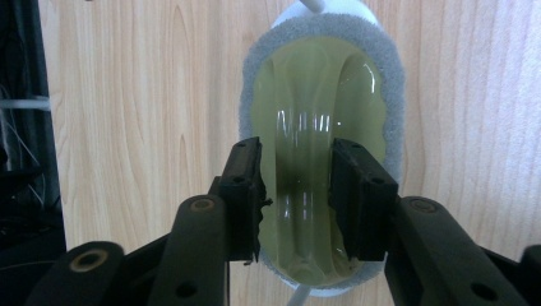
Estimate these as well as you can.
**Question:** Please report the distance between the lens and the surface at column 416, row 228. Use millimeters. Leave out the unit.
**Answer:** 62

**Question:** Please report the distance between the lens and the surface at column 184, row 167. Use millimeters. Leave out the unit.
**Answer:** 229

**Question:** Please report the distance between the lens and the surface at column 488, row 218. Use millimeters. Leave out the unit.
**Answer:** 143

**Question:** Please report the distance between the lens and the surface at column 61, row 194. Use millimeters. Leave out the unit.
**Answer:** 318

**Question:** Please report the distance between the lens and the surface at column 459, row 31. Use millimeters. Leave out the unit.
**Answer:** 136

**Question:** Please report the distance between the lens and the surface at column 81, row 181. Use millimeters. Leave out the unit.
**Answer:** 298

**Question:** how far away is the surface at column 249, row 247 from the camera in this shot
Use millimeters. Leave out the unit.
**Answer:** 79

